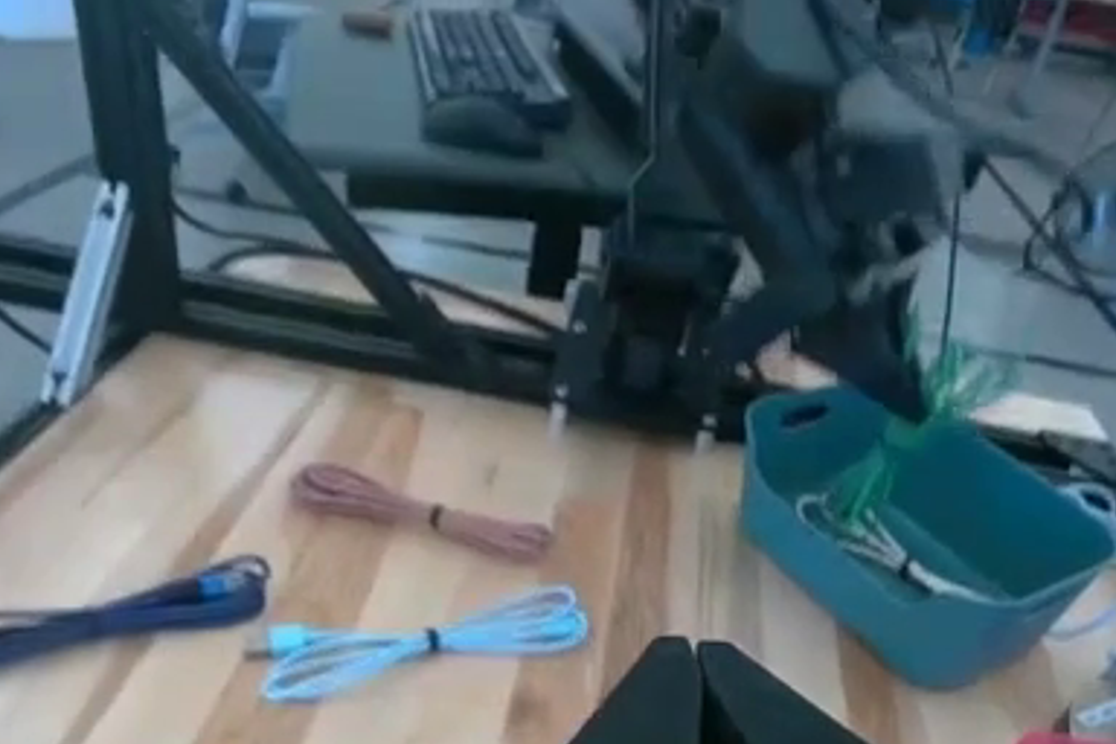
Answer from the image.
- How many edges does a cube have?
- 12 edges
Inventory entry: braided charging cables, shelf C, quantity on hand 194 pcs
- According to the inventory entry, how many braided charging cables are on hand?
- 194 pcs
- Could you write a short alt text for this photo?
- Bundled cables lie on a wooden tabletop beside a teal bin, with a dark frame and a keyboard behind.
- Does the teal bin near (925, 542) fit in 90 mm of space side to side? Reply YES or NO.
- NO
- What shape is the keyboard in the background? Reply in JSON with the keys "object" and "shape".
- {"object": "keyboard", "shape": "rectangular"}
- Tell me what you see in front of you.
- I see a wooden work surface with several coiled cables and a teal bin on it, a black robot arm and metal frame at the back, and a keyboard on a dark desk beyond.
